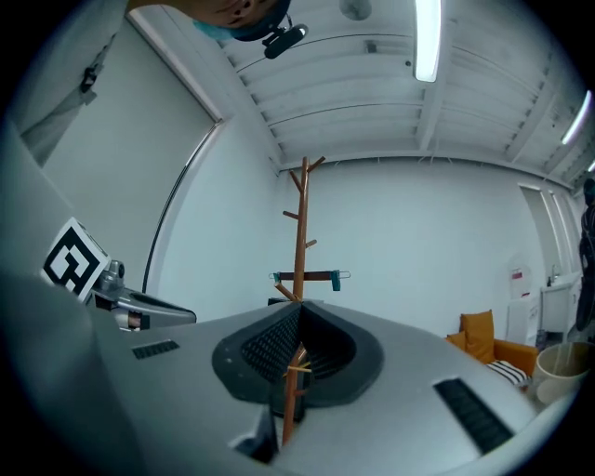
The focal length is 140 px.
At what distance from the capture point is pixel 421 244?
3.745 feet

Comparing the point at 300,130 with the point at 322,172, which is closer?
the point at 300,130

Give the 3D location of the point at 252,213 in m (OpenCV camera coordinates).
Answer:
(-0.502, -0.216, 1.419)

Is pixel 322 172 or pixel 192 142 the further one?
pixel 322 172

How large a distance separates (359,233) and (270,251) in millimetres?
1034

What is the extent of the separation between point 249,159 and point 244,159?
0.329 ft

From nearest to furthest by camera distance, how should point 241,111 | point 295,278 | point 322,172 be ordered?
1. point 295,278
2. point 241,111
3. point 322,172

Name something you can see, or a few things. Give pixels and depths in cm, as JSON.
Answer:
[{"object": "stand", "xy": [300, 223], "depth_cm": 49.0}]

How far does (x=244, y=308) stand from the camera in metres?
1.194

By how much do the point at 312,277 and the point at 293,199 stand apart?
1.519 metres

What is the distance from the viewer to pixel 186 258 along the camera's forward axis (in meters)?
0.726

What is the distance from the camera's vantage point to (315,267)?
4.639 feet

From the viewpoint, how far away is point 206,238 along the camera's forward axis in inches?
34.99

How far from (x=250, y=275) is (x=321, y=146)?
187.2 cm

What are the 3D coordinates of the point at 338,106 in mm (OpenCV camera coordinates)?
(431, -1423, 1212)

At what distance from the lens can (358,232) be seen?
140.2cm

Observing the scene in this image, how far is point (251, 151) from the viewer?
1392 millimetres

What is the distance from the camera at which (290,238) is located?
5.361 feet
